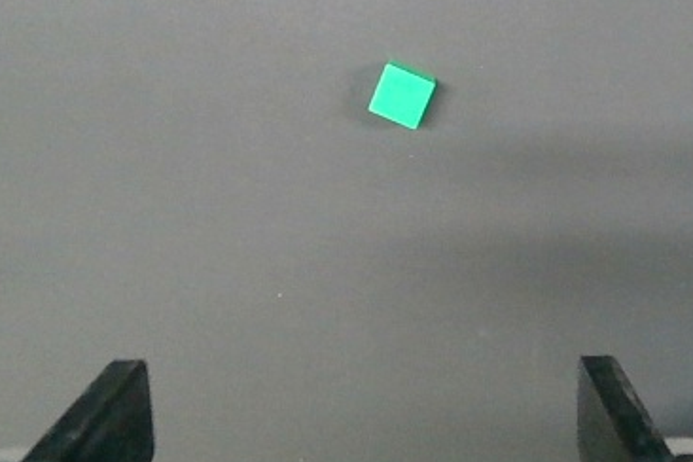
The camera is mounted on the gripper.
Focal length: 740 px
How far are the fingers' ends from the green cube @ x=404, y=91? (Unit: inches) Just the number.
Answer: 14.3
